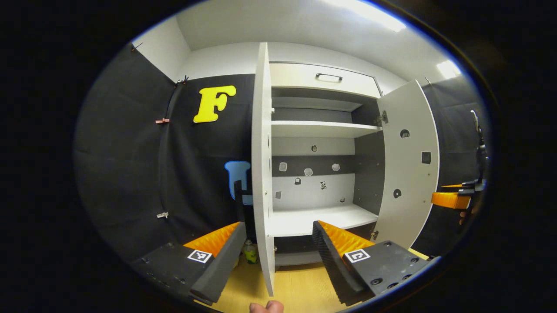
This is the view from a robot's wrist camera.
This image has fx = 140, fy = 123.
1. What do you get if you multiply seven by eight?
Fifty-six
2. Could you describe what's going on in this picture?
A round fisheye view shows a white cabinet with shelves, seen past two black and orange gripper fingers. Black cloth hangs on the left with a yellow letter F and a blue shape on it. A bit of someone's hand shows at the bottom edge.
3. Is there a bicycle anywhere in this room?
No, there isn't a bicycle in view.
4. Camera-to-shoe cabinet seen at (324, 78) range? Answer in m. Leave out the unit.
0.41
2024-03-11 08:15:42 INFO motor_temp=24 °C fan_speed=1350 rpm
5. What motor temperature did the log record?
24 °C
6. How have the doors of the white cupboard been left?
Wide open
